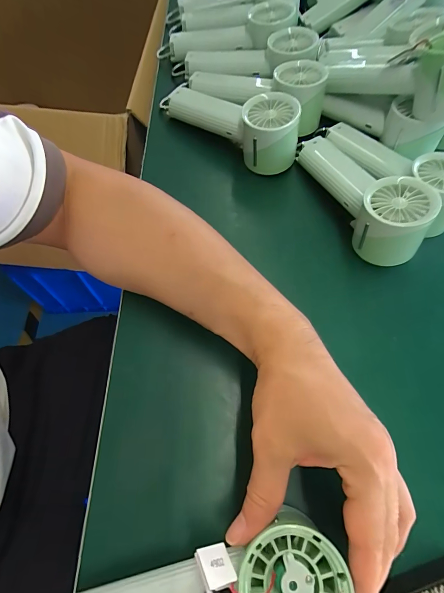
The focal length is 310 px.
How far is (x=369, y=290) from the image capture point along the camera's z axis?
13.31 inches

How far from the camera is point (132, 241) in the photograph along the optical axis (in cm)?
25.8

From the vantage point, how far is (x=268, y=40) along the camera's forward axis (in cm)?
38.1

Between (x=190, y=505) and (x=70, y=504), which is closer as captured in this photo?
(x=190, y=505)

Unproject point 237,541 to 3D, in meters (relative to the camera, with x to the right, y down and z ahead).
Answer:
(0.009, 0.146, 0.187)

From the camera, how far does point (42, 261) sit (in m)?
0.447

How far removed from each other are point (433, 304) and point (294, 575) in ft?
0.892

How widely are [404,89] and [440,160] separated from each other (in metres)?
0.093

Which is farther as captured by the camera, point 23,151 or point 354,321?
point 354,321

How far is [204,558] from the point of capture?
0.181m

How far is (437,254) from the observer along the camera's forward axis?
328mm

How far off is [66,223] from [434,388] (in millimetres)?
369

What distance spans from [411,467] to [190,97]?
45.9cm

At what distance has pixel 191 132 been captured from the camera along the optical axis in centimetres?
41.6

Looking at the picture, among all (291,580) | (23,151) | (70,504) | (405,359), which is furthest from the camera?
(70,504)

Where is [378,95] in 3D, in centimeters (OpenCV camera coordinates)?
(17.9, -22.9, 35.7)

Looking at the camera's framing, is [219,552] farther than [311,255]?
No

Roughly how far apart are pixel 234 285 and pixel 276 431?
0.101 meters

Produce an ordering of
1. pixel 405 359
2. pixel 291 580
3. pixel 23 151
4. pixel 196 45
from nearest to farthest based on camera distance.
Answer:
1. pixel 291 580
2. pixel 23 151
3. pixel 405 359
4. pixel 196 45

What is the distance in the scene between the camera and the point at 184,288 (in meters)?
0.236

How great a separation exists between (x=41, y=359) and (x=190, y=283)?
0.298 meters

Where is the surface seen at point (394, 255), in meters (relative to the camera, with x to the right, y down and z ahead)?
(0.164, -0.039, 0.297)

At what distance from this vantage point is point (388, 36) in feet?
1.274
